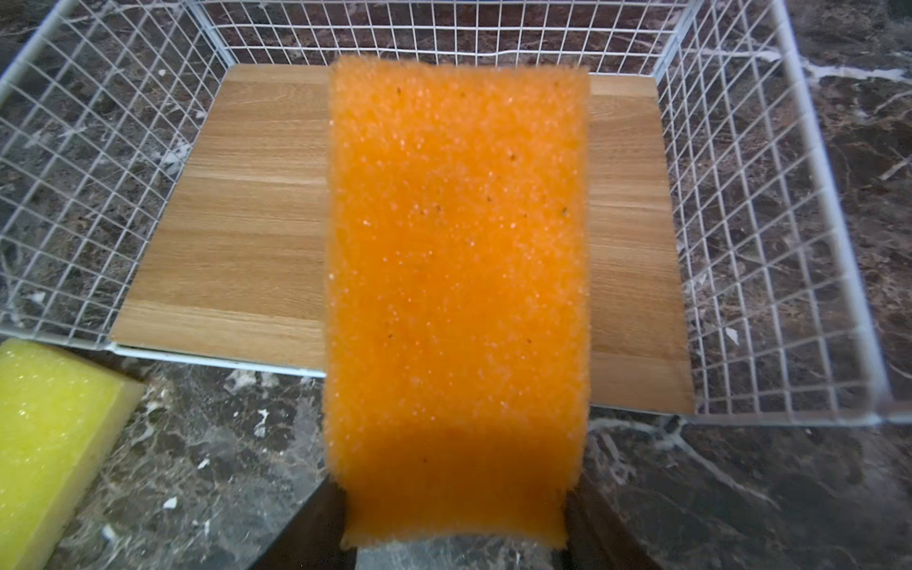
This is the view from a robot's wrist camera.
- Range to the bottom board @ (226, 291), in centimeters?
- 17.2 centimeters
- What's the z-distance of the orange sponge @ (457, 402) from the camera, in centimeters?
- 7.8 centimeters
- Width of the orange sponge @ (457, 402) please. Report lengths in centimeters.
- 6.6 centimeters
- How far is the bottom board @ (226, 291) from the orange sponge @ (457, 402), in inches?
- 6.2 inches
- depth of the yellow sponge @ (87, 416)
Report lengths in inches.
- 6.0 inches
